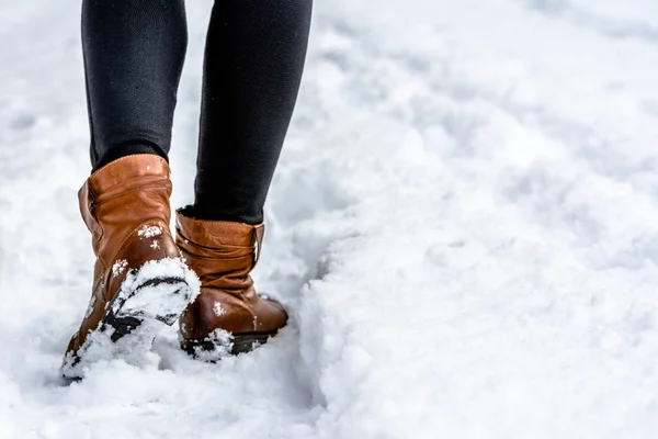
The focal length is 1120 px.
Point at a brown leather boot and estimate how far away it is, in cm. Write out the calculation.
Location: (128, 263)
Opposite edges: (120, 356), (144, 154)
Apparent size = √((144 - 120)² + (356 - 154)²) = 203 px
Physical size ≈ 27.0 cm
Depth = focal length × physical size / apparent size = 1120 × 27.0 / 203 = 149.0 cm
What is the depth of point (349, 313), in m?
1.622
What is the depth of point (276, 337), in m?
1.771
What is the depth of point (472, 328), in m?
1.593
